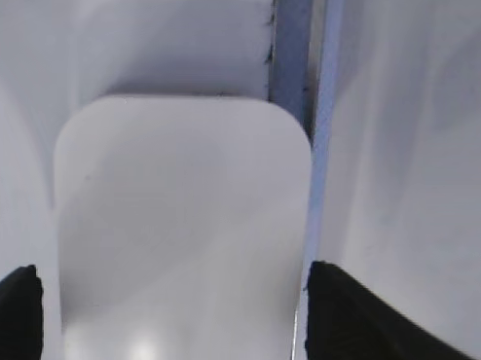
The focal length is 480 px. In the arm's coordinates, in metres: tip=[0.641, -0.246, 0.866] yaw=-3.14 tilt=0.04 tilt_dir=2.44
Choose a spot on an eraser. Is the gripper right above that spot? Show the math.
Eraser: pixel (181, 243)
Where the gripper would land: (173, 295)
Error right in the picture: about 0.002 m
Error up in the picture: about 0.015 m
Picture right, in the arm's axes = (cos(yaw), sin(yaw)) = (cos(-3.14), sin(-3.14)) = (-1.000, -0.002)
Picture up, in the arm's axes = (-sin(yaw), cos(yaw)) = (0.002, -1.000)
Move = error right * picture right + error up * picture up = 0.002 * (-1.000, -0.002) + 0.015 * (0.002, -1.000) = (-0.002, -0.015) m
New position = tip + move = (0.641, -0.246) + (-0.002, -0.015) = (0.639, -0.261) m
Distance to move = sqrt((-0.002)^2 + (-0.015)^2) = 0.015 m
Lined up (within 0.02 m)? 0.015 < 0.02, so yes
